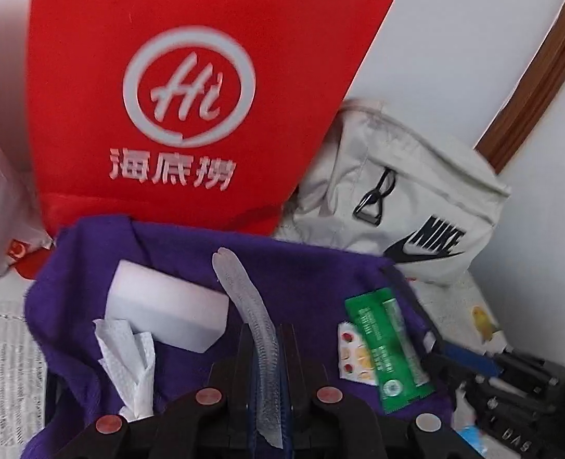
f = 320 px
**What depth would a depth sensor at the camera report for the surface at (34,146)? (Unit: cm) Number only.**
17.4

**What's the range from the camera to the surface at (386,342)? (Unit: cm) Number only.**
29.5

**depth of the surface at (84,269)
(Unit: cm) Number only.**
21.0

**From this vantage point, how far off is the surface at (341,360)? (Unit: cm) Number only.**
27.5

